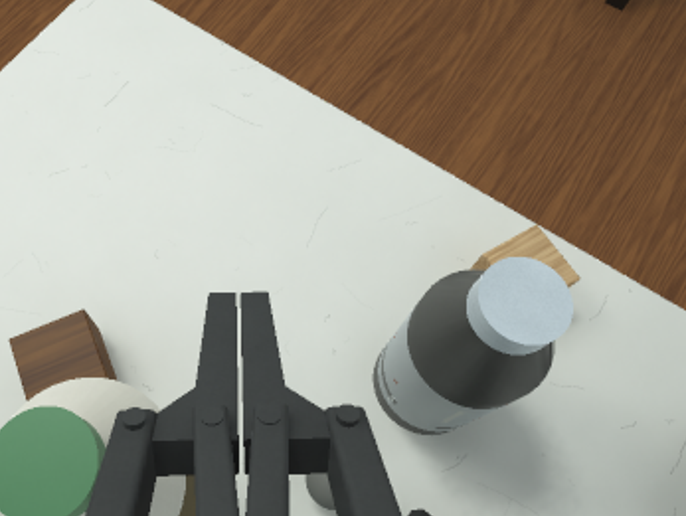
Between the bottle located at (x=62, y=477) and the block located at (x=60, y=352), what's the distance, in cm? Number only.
14

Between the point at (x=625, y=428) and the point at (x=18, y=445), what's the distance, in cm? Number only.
30

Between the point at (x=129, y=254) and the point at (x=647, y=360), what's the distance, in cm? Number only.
28

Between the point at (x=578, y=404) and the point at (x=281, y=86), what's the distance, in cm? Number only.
24

